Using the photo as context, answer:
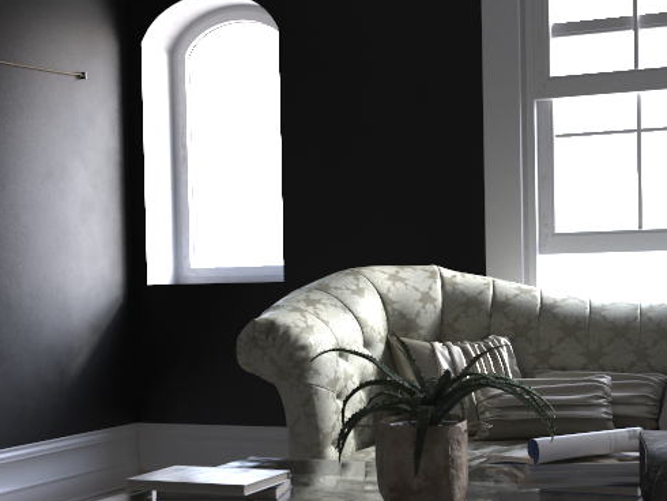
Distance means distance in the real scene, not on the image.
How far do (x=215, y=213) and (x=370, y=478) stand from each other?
13.1 feet

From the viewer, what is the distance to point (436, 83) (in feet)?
19.5

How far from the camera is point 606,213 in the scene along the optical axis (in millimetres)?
5563

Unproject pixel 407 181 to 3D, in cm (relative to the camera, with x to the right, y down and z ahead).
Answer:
(37, -34, 600)

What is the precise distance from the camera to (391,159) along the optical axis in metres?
6.04

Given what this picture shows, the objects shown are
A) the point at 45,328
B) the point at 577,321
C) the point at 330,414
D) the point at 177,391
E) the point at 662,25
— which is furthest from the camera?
the point at 177,391

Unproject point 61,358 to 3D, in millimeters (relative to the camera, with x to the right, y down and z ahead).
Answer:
(-1352, 541, 6042)

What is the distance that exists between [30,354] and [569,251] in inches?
103

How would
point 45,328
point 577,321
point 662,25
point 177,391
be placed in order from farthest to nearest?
point 177,391 → point 45,328 → point 662,25 → point 577,321

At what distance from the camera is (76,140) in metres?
6.24

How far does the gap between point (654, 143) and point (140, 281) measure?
283 centimetres

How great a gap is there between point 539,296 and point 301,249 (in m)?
1.53

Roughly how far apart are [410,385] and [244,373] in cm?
384

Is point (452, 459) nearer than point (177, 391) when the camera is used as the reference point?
Yes

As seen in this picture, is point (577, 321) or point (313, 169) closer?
point (577, 321)

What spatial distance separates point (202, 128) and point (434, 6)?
5.31 ft

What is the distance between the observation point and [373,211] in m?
6.07

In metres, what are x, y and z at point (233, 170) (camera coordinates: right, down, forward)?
(-0.56, -0.44, 6.79)

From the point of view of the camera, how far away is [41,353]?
5897 mm

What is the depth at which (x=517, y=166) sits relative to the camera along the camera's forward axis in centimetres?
563

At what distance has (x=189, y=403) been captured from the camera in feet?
21.3

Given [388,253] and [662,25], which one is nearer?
[662,25]

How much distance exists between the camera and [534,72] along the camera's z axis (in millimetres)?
5637
